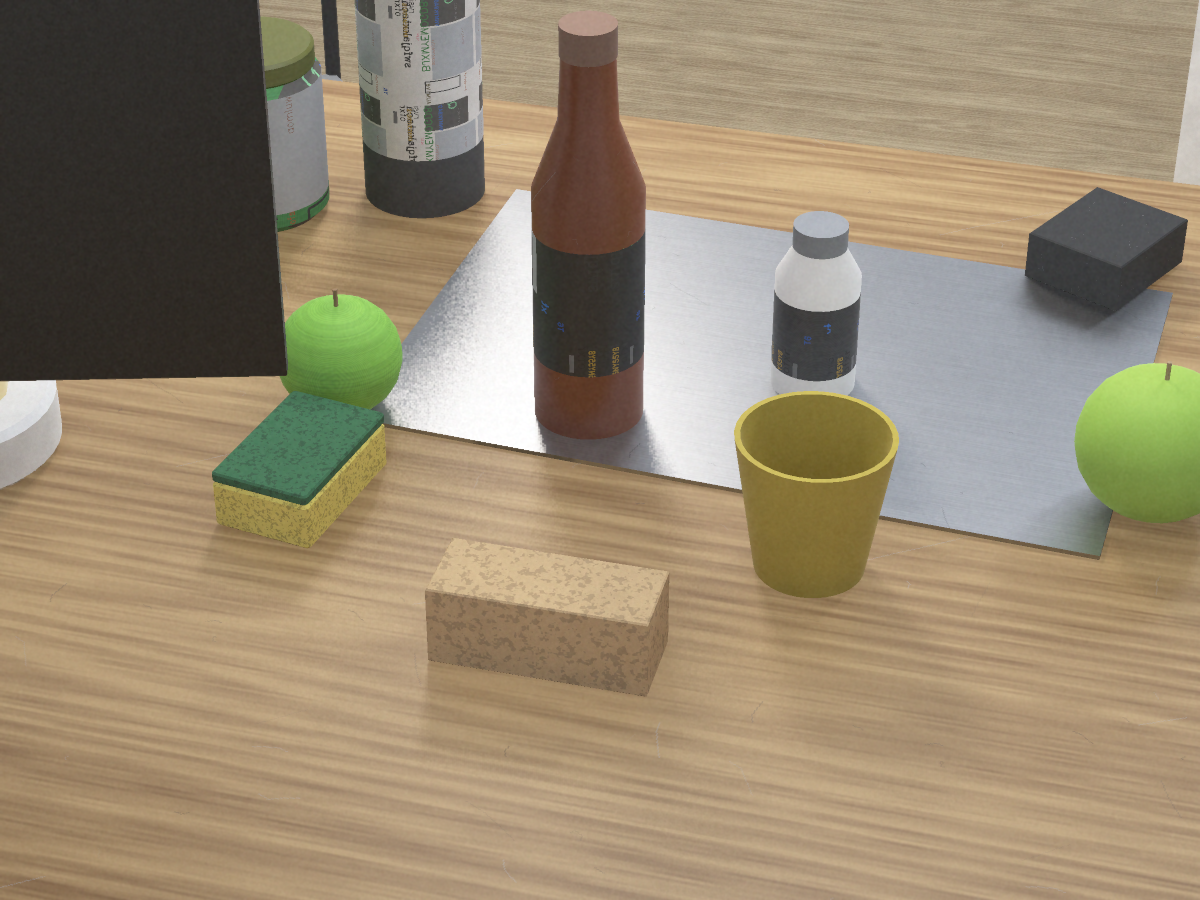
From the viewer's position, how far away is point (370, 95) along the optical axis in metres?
1.561

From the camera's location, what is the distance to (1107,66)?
3636mm

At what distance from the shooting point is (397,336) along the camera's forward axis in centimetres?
139.0

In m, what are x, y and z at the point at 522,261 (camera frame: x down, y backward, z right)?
(-0.114, -1.544, -0.047)

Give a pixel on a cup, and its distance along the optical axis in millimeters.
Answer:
(807, 514), 1234 millimeters

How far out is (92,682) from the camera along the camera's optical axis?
47.94 inches

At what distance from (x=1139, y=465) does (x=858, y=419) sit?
5.59 inches

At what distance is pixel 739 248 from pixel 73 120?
55.1cm

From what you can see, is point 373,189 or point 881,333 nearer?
point 881,333

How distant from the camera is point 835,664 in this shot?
122.9cm

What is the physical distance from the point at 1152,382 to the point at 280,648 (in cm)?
45.6

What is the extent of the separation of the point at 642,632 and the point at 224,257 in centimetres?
25.7

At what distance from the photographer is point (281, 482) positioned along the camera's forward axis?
129.7 cm

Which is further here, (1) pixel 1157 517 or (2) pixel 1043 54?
(2) pixel 1043 54

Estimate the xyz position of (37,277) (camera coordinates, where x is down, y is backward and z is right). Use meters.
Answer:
(-0.077, -1.148, -0.252)

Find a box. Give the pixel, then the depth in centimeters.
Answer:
(548, 616), 119.6 centimeters

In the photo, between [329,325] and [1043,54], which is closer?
[329,325]

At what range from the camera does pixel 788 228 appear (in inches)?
62.35

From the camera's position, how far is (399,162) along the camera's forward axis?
61.98 inches
